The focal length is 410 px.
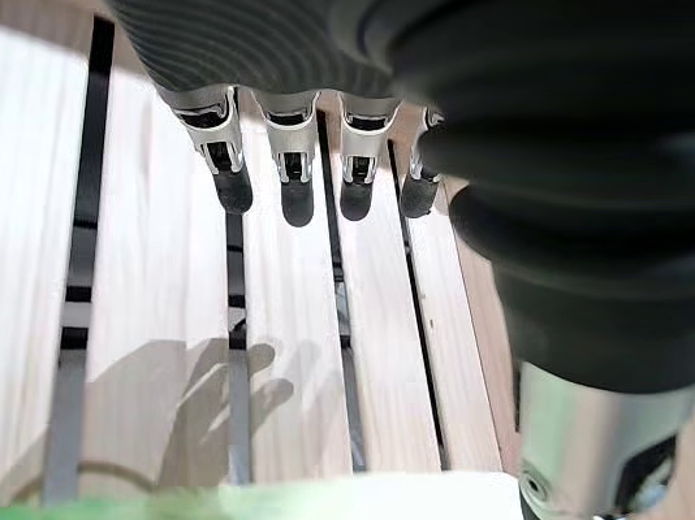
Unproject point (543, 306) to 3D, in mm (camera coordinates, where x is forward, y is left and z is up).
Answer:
(62, -29, -7)

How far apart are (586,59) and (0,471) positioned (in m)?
0.22

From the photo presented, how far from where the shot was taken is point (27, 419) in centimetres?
16.3

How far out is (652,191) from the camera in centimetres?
4.7

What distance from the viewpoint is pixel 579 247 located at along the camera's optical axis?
0.06 meters

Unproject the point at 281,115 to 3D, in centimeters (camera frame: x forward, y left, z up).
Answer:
(13.3, 2.1, 4.5)

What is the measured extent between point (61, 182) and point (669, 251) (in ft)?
0.81

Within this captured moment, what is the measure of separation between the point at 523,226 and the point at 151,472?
0.20 m

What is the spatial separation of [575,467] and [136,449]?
0.618 ft

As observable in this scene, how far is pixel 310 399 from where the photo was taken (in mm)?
253

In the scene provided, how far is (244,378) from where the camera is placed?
0.23 meters

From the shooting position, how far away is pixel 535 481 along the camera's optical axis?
8.0cm

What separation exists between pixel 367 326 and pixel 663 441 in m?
0.24

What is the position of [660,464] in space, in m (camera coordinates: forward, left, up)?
(0.068, -0.053, -0.035)

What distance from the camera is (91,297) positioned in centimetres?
19.8

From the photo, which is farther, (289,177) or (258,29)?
(289,177)

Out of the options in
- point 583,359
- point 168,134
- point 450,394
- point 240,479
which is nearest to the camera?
point 583,359

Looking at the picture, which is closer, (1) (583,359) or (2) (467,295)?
(1) (583,359)

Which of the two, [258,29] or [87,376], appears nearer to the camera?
[258,29]

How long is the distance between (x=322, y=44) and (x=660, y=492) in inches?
3.82

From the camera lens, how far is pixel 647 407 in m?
0.06

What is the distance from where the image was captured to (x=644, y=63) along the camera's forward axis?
4.3cm

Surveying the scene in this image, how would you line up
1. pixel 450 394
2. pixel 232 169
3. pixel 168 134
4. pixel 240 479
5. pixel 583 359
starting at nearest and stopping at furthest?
1. pixel 583 359
2. pixel 232 169
3. pixel 240 479
4. pixel 168 134
5. pixel 450 394
